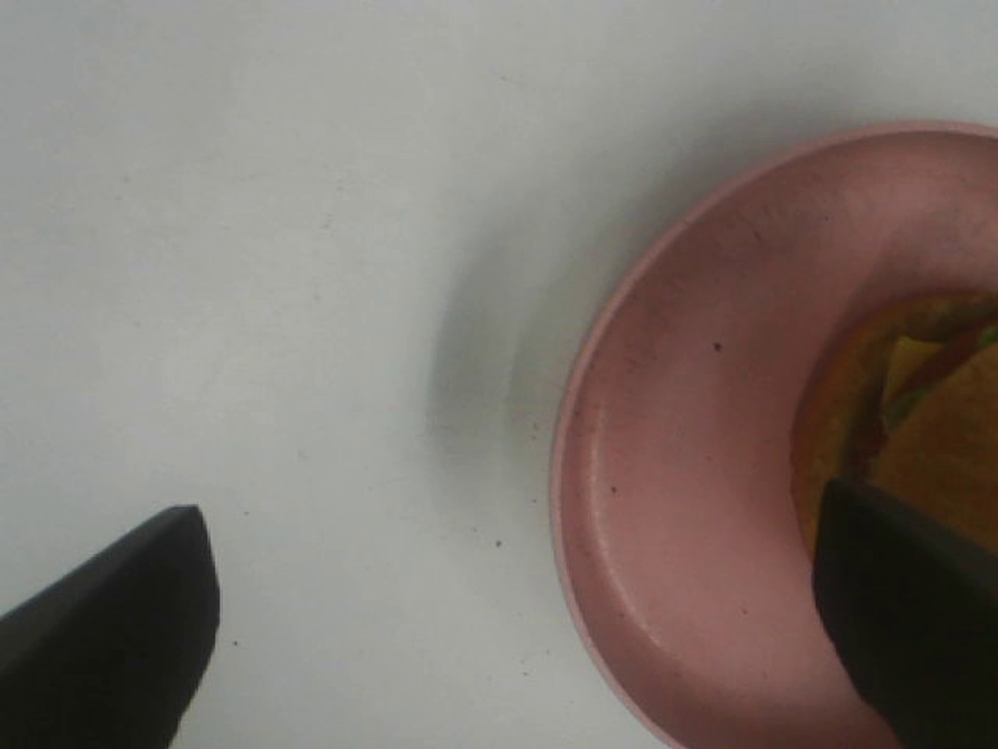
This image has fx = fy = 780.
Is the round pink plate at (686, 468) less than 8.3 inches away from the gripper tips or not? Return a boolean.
True
